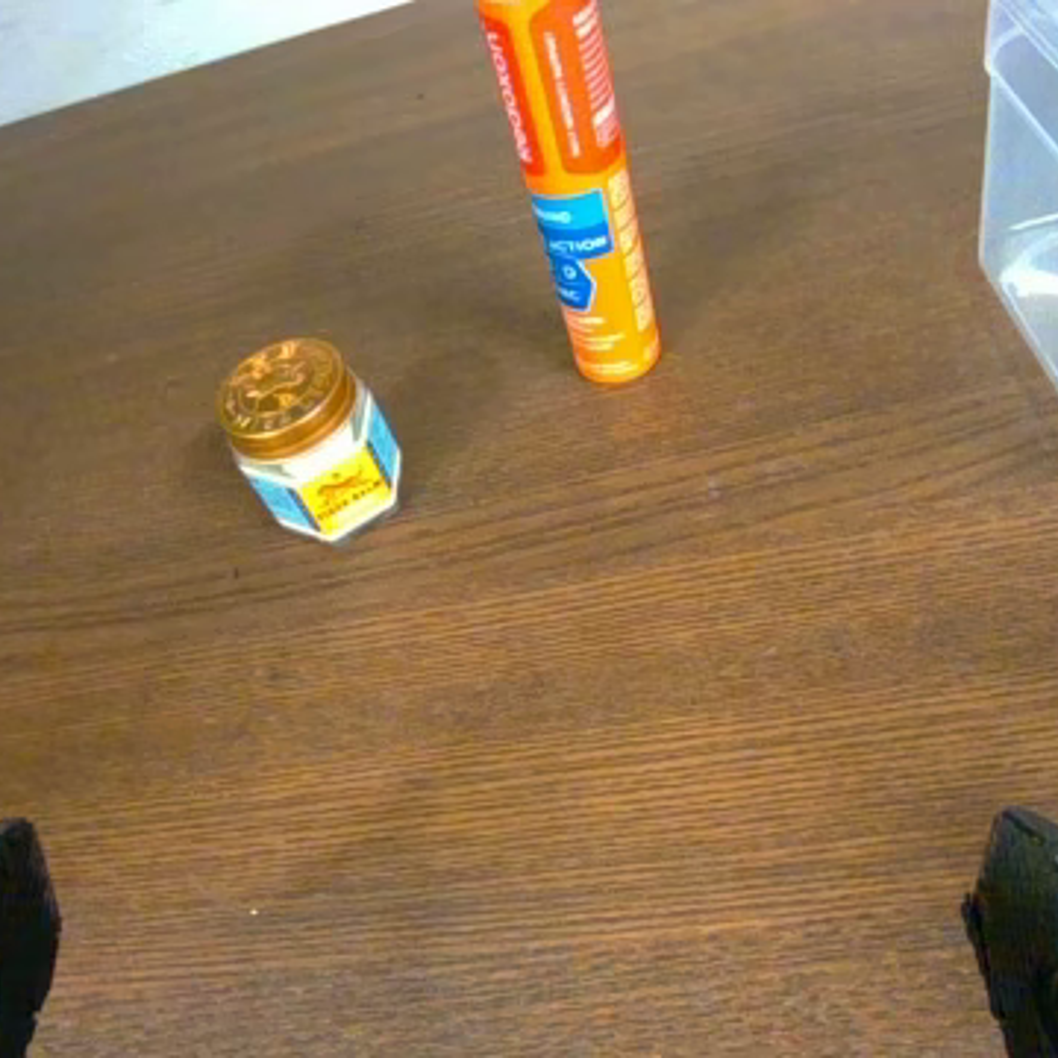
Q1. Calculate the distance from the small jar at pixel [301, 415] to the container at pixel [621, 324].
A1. Straight line: 10 centimetres.

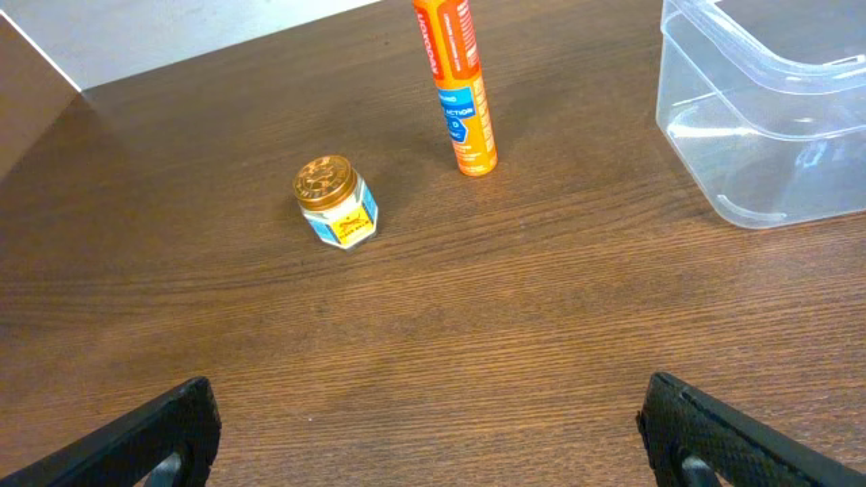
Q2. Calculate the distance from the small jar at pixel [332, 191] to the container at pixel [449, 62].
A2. Straight line: 10 centimetres.

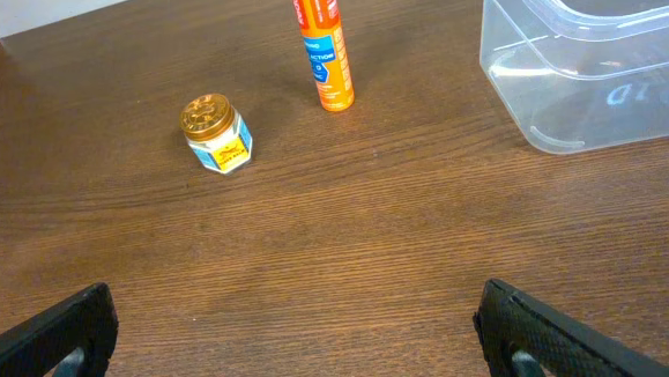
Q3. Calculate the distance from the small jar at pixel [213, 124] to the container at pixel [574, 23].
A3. Straight line: 21 centimetres.

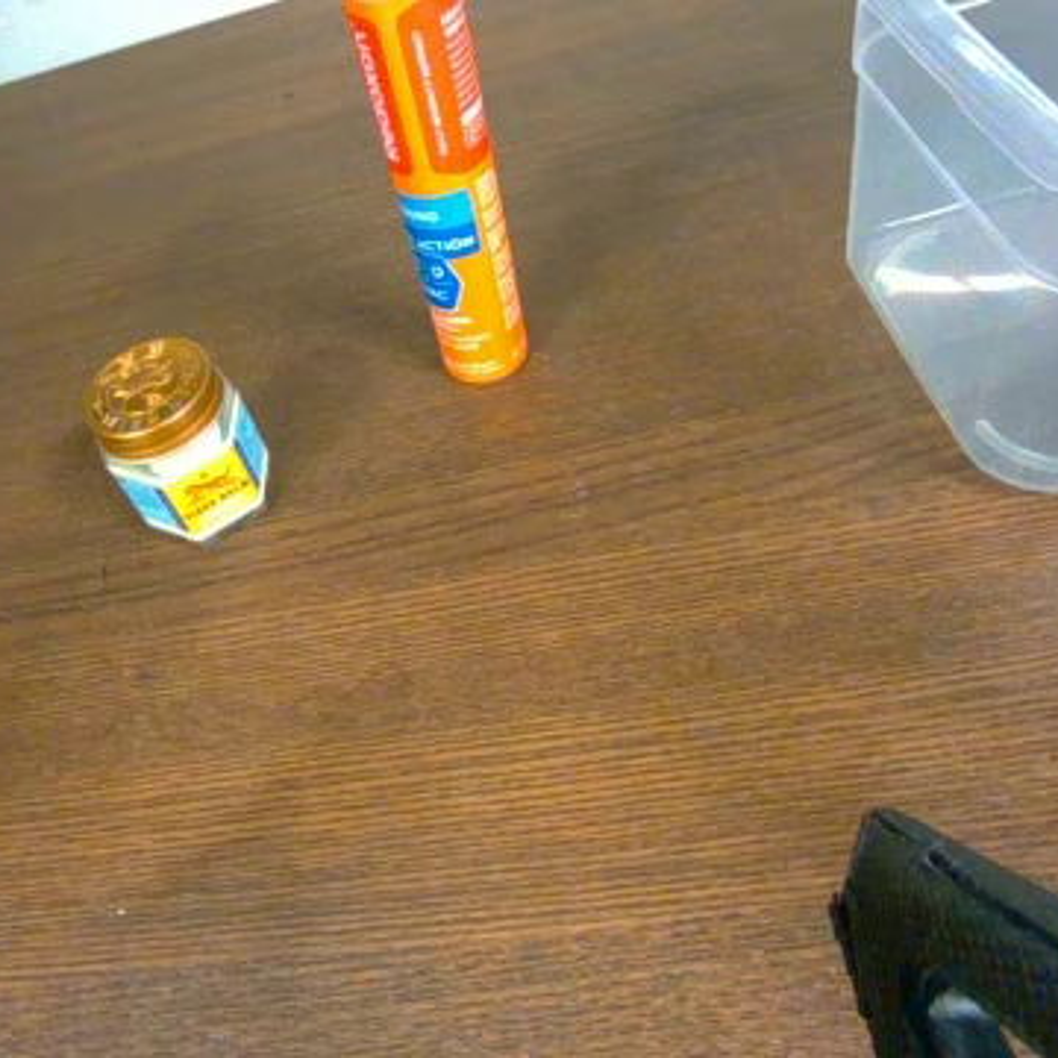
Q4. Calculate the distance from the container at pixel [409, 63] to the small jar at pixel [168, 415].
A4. Straight line: 11 centimetres.

